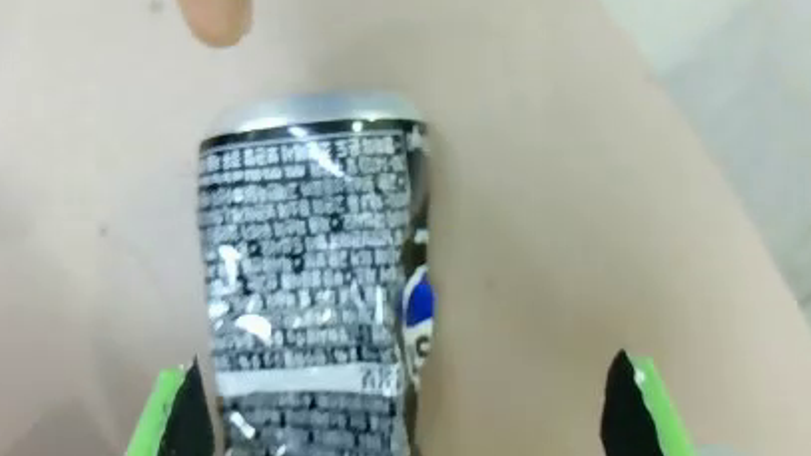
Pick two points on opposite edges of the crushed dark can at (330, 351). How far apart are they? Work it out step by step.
True span ~ 4.4 cm
Edge pixels: (212, 357), (427, 347)
Apparent span = sqrt((427 - 212)**2 + (357 - 347)**2) = 215 px
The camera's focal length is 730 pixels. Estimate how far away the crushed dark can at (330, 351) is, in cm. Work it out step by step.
Depth = focal length * true span / apparent span = 730 * 4.4 / 215 = 14.9 cm
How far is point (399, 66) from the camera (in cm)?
18.6
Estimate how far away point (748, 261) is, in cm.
18.8
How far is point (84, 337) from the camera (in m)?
0.188
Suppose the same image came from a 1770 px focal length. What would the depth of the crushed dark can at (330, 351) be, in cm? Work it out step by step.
Depth = focal length * true span / apparent span = 1770 * 4.4 / 215 = 36.2 cm
